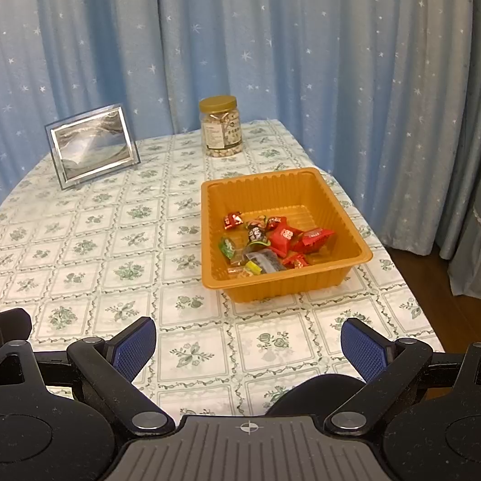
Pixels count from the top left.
Could you estimate the x, y, z coordinates of the jar relative to the camera? I'd like them in inches, and the axes are x right, y down, z forward.
=> (-2.8, -12.3, 30.9)
